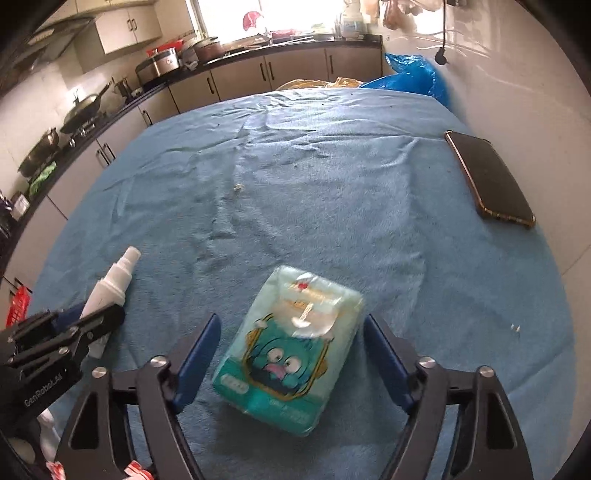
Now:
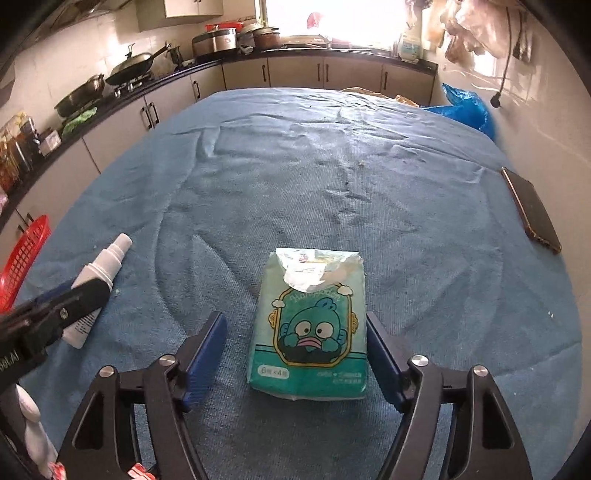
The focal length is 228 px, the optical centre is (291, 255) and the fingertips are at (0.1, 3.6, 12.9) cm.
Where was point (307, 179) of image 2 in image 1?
[180, 225]
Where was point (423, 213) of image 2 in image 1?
[299, 233]
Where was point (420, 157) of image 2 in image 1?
[322, 151]
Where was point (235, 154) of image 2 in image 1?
[135, 209]
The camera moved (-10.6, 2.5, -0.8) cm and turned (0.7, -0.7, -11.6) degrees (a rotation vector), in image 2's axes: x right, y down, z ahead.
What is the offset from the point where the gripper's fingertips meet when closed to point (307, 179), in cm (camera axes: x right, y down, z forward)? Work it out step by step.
In image 1: (180, 225)
Lens distortion: too large to triangulate
Depth ≈ 19.9 cm
Right of the camera ≈ 1.5 cm
Down from the camera ≈ -6.9 cm
From the fingertips = (right, down, depth) − fingertips = (1.5, -6.9, 19.9) − (0.1, 3.6, 12.9) = (1.4, -10.5, 7.0) cm
Would the fingertips close on that exact spot? no
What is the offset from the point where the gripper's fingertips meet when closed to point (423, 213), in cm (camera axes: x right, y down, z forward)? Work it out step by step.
In image 1: (299, 233)
Lens distortion: too large to triangulate
Depth ≈ 17.2 cm
Right of the camera ≈ 11.5 cm
Down from the camera ≈ -3.6 cm
From the fingertips = (right, down, depth) − fingertips = (11.5, -3.6, 17.2) − (0.1, 3.6, 12.9) = (11.4, -7.2, 4.3) cm
Would the fingertips close on that exact spot? no
